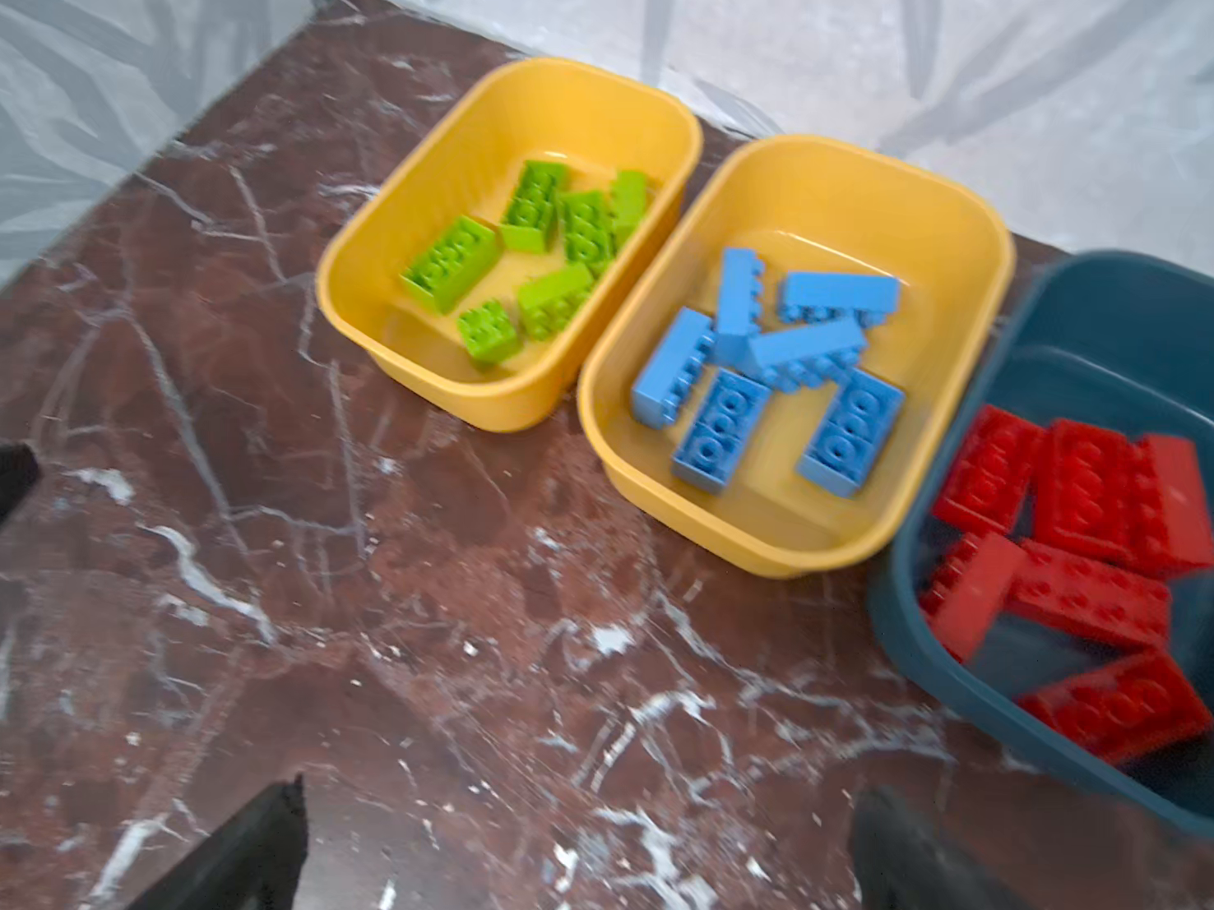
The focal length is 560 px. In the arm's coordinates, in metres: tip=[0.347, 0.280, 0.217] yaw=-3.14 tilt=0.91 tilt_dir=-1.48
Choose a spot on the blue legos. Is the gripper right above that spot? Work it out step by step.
Blue legos: at (719, 428)
Going straight down, the gripper lands at: (606, 786)
Offset right in the image ≈ 0.071 m
Offset up in the image ≈ 0.176 m
Image right, in the arm's axes = (cos(yaw), sin(yaw)) = (cos(-3.14), sin(-3.14)) = (-1.000, -0.002)
Image up, in the arm's axes = (-sin(yaw), cos(yaw)) = (0.002, -1.000)
Move = offset right · image right + offset up · image up = 0.071 · (-1.000, -0.002) + 0.176 · (0.002, -1.000) = (-0.071, -0.176) m
Goal = tip + move = (0.347, 0.280) + (-0.071, -0.176) = (0.276, 0.104) m
Length of the move = √((-0.071)² + (-0.176)²) = 0.190 m
Lined up (within 0.02 m)? 0.190 ≥ 0.02, so no
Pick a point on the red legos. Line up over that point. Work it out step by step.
Red legos: at (1082, 487)
Going straight down, the gripper lands at: (606, 786)
Offset right in the image ≈ 0.254 m
Offset up in the image ≈ 0.132 m
Image right, in the arm's axes = (cos(yaw), sin(yaw)) = (cos(-3.14), sin(-3.14)) = (-1.000, -0.002)
Image up, in the arm's axes = (-sin(yaw), cos(yaw)) = (0.002, -1.000)
Move = offset right · image right + offset up · image up = 0.254 · (-1.000, -0.002) + 0.132 · (0.002, -1.000) = (-0.254, -0.133) m
Goal = tip + move = (0.347, 0.280) + (-0.254, -0.133) = (0.093, 0.147) m
Length of the move = √((-0.254)² + (-0.133)²) = 0.287 m
Lined up to begin with (within 0.02 m)? 0.287 ≥ 0.02, so no
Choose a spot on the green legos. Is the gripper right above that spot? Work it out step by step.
Green legos: at (451, 261)
Going straight down, the gripper lands at: (606, 786)
Offset right in the image ≈ -0.097 m
Offset up in the image ≈ 0.306 m
Image right, in the arm's axes = (cos(yaw), sin(yaw)) = (cos(-3.14), sin(-3.14)) = (-1.000, -0.002)
Image up, in the arm's axes = (-sin(yaw), cos(yaw)) = (0.002, -1.000)
Move = offset right · image right + offset up · image up = -0.097 · (-1.000, -0.002) + 0.306 · (0.002, -1.000) = (0.098, -0.306) m
Goal = tip + move = (0.347, 0.280) + (0.098, -0.306) = (0.445, -0.026) m
Length of the move = √(0.098² + (-0.306)²) = 0.321 m
Lined up (within 0.02 m)? 0.321 ≥ 0.02, so no
